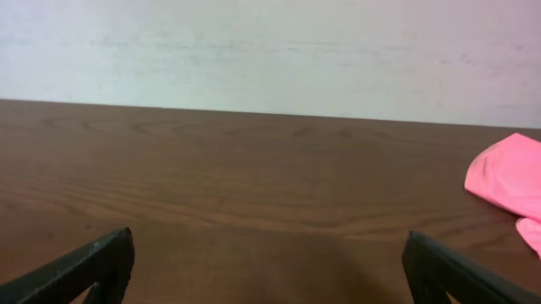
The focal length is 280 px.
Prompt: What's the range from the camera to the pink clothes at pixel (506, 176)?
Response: 40.7cm.

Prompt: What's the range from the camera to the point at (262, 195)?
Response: 37.4cm.

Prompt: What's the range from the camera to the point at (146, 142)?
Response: 49.3cm.

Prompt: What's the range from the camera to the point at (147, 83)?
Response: 60.6cm.

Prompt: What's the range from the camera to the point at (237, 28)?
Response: 51.7cm.

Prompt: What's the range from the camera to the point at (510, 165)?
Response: 43.2cm.

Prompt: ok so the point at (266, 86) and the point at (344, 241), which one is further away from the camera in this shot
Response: The point at (266, 86).

